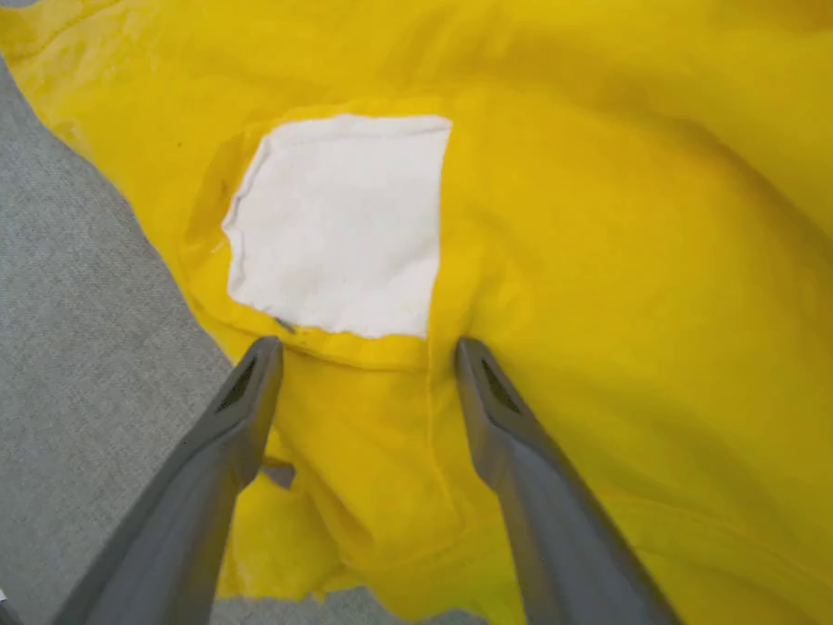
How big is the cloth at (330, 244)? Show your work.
True size ≈ 5.8 cm
Edges: (323, 328), (341, 116)
Apparent size = √((341 − 323)² + (328 − 116)²) = 213 px
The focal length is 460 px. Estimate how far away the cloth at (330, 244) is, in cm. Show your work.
Depth = focal length × true size ÷ apparent size = 460 × 5.8 ÷ 213 = 12.5 cm
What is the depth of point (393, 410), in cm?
10.9
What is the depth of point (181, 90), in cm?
13.4
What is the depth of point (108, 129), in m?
0.135
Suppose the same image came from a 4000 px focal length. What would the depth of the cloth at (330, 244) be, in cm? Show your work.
Depth = focal length × true size ÷ apparent size = 4000 × 5.8 ÷ 213 = 108.9 cm
